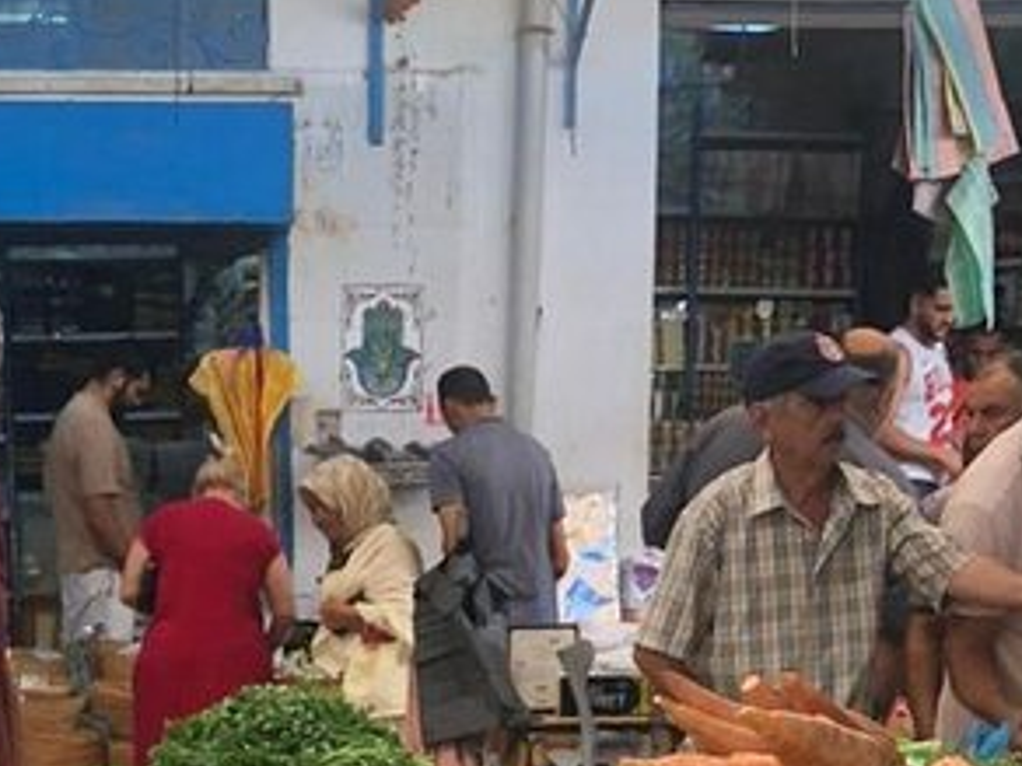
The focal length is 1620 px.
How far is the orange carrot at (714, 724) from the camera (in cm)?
336.1
